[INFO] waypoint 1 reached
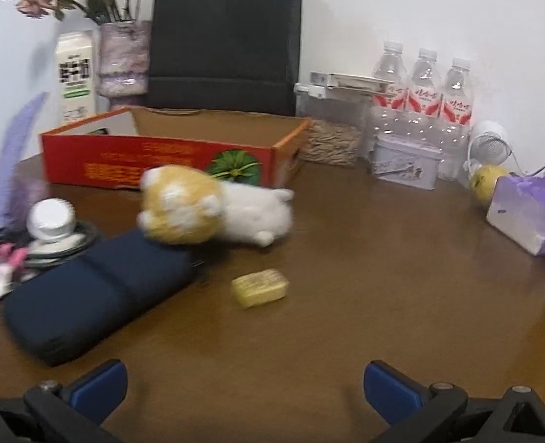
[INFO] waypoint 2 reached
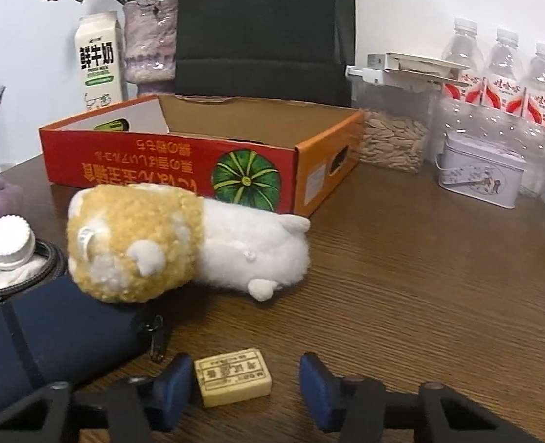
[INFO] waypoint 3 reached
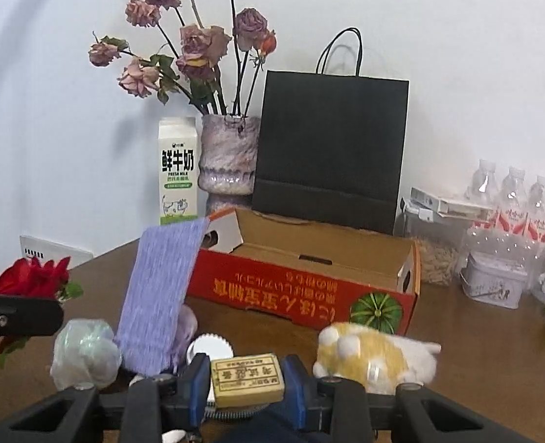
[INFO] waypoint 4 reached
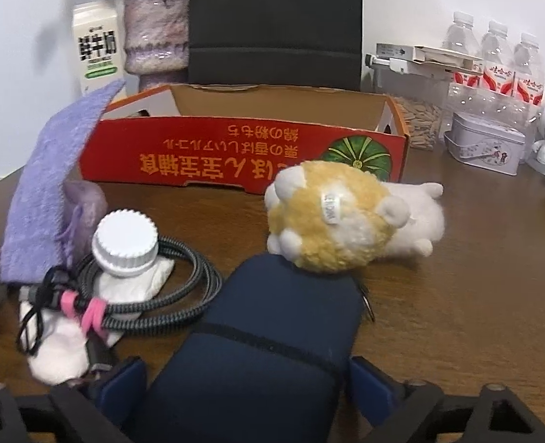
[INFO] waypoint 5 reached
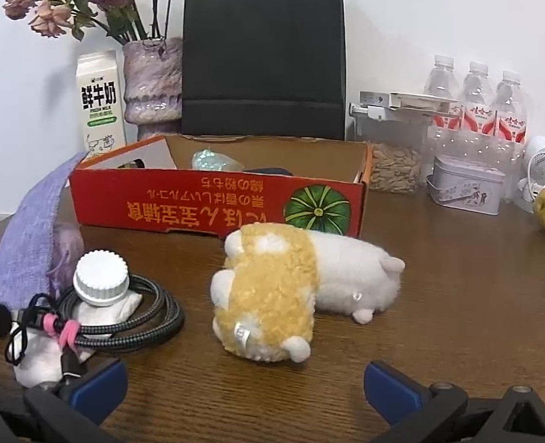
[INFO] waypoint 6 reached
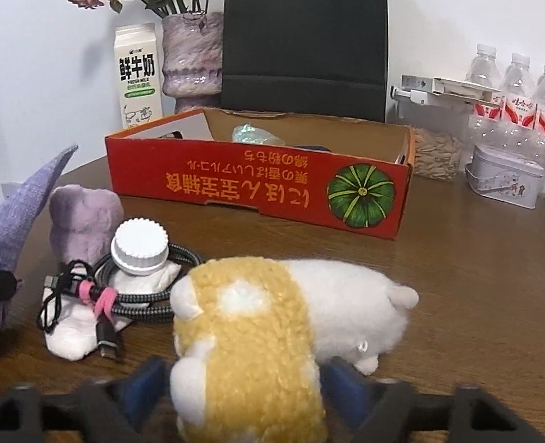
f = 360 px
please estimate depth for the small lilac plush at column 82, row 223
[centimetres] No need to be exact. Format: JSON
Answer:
{"estimate_cm": 23}
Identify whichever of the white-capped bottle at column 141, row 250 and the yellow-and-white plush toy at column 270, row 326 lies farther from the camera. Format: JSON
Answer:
{"estimate": "white-capped bottle"}
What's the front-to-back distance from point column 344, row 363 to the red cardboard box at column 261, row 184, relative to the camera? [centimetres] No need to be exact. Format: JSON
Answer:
{"estimate_cm": 22}
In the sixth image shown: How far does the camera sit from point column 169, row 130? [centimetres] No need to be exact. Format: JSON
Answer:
{"estimate_cm": 49}
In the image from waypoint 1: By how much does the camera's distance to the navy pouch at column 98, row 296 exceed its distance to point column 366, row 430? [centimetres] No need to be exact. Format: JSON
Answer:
{"estimate_cm": 4}
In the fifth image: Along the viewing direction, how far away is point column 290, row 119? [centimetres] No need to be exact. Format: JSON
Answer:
{"estimate_cm": 52}
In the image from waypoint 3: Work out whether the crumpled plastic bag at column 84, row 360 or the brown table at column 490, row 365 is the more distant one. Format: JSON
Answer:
{"estimate": "brown table"}
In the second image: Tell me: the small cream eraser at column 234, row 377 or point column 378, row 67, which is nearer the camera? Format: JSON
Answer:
{"estimate": "small cream eraser at column 234, row 377"}
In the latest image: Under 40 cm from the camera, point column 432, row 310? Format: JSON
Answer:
{"estimate": true}
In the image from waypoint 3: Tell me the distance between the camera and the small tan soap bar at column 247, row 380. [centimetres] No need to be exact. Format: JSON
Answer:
{"estimate_cm": 13}
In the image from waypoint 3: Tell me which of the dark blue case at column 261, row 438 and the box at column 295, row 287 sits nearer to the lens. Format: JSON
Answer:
{"estimate": "dark blue case"}
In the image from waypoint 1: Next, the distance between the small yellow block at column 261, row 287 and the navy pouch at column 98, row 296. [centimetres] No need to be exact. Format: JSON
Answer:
{"estimate_cm": 11}
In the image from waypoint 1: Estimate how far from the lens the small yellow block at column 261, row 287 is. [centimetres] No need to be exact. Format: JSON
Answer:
{"estimate_cm": 24}
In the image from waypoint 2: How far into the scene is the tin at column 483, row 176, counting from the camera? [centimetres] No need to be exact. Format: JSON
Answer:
{"estimate_cm": 38}
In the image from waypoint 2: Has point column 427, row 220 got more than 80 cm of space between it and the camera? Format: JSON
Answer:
{"estimate": false}
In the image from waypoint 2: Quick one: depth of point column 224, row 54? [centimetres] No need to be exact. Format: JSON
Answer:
{"estimate_cm": 48}
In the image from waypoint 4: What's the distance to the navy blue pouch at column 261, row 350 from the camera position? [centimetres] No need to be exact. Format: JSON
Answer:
{"estimate_cm": 14}
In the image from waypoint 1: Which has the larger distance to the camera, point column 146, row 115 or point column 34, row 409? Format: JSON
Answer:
{"estimate": "point column 146, row 115"}
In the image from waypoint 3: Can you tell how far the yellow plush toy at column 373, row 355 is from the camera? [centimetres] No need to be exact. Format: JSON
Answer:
{"estimate_cm": 23}
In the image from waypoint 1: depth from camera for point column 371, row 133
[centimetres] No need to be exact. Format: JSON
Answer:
{"estimate_cm": 58}
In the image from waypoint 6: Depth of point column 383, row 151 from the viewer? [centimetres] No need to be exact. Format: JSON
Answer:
{"estimate_cm": 49}
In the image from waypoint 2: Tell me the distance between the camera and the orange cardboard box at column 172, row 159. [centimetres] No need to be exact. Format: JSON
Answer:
{"estimate_cm": 29}
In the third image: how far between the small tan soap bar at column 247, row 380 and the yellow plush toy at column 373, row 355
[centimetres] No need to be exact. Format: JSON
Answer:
{"estimate_cm": 13}
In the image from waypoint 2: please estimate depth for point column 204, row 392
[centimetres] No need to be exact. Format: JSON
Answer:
{"estimate_cm": 14}
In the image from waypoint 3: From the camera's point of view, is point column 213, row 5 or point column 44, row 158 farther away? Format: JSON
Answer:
{"estimate": "point column 44, row 158"}
